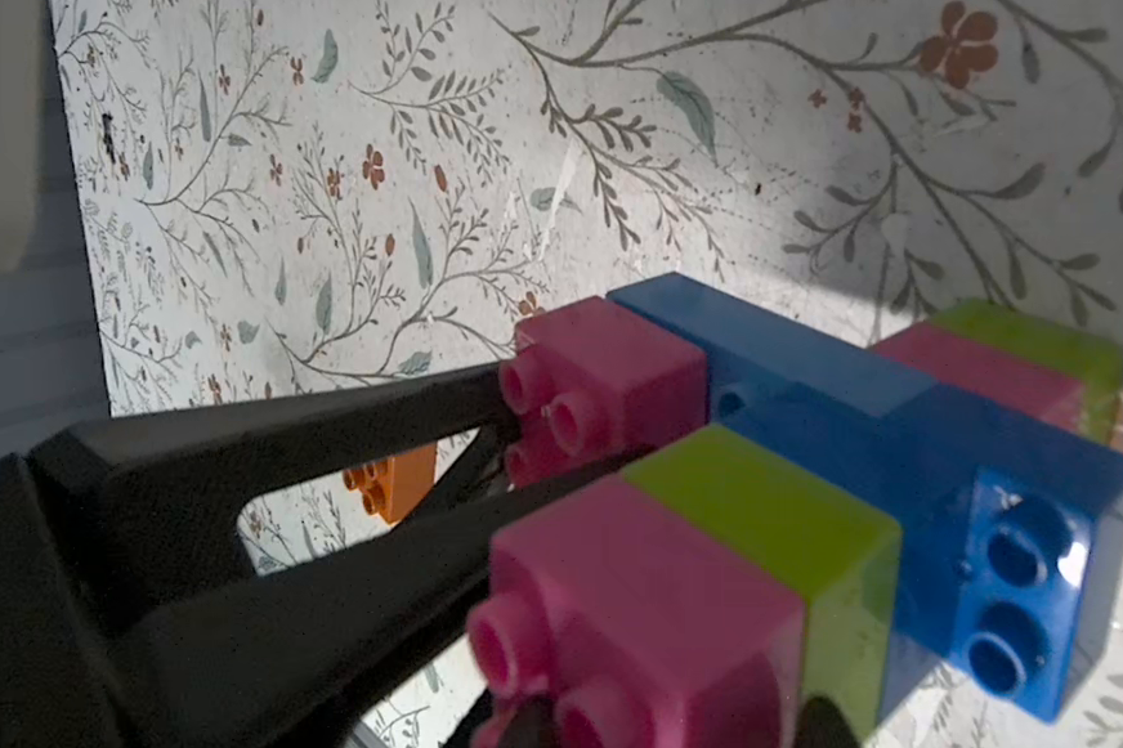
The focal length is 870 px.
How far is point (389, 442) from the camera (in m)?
0.143
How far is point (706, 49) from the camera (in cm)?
21.7
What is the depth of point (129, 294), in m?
0.601
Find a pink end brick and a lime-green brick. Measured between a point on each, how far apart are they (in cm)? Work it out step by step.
Pink end brick: at (635, 623), depth: about 8.8 cm
Lime-green brick: at (823, 542), depth: about 10.2 cm
Difference in the image plane: about 2.2 cm
Depth difference = 10.2 - 8.8 = 1.4 cm
Distance = sqrt(difference in the image plane^2 + depth difference^2) = sqrt(2.2^2 + 1.4^2) = 2.6 cm
